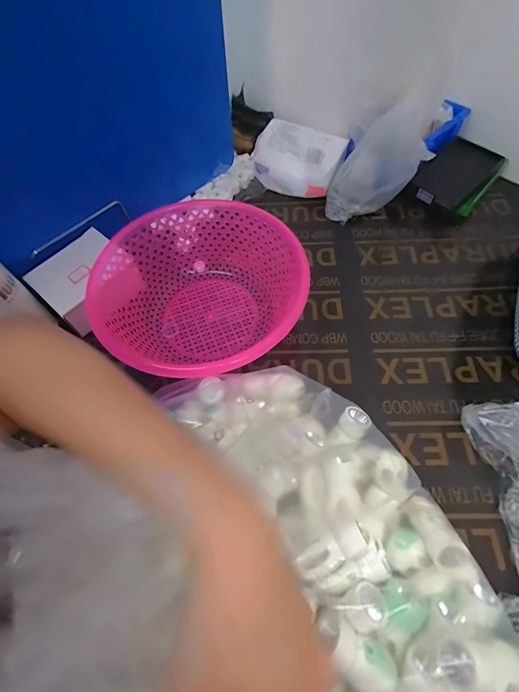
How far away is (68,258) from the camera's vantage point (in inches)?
19.09

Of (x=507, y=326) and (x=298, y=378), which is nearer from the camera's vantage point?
(x=298, y=378)

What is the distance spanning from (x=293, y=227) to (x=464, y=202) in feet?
0.895

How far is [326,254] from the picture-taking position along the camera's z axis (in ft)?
1.763

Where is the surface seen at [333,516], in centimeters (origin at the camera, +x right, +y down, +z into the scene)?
(6.4, 14.9, 29.9)

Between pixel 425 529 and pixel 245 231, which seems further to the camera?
pixel 245 231

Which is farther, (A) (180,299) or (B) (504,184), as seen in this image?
(B) (504,184)

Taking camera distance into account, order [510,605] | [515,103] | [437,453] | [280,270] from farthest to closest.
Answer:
[515,103], [280,270], [437,453], [510,605]

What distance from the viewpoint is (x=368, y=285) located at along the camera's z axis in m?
0.507

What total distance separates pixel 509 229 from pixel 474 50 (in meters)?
0.276

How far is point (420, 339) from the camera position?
0.461 meters

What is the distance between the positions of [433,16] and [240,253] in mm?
442

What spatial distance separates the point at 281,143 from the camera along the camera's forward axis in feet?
1.886

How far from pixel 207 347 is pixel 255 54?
0.610 meters

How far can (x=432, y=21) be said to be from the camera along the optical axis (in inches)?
19.69

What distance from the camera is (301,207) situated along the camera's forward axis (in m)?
0.594

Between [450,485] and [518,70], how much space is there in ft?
2.126

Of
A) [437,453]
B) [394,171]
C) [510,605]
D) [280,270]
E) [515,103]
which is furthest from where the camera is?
[515,103]

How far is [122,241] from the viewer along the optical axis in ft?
1.438

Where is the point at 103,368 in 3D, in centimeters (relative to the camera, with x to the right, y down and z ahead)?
(-11.3, 1.7, 24.7)

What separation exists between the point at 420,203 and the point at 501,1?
28.2 cm

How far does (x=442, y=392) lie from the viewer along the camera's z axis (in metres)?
0.424

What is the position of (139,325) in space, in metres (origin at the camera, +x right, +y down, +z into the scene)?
(-0.162, -0.028, 0.462)
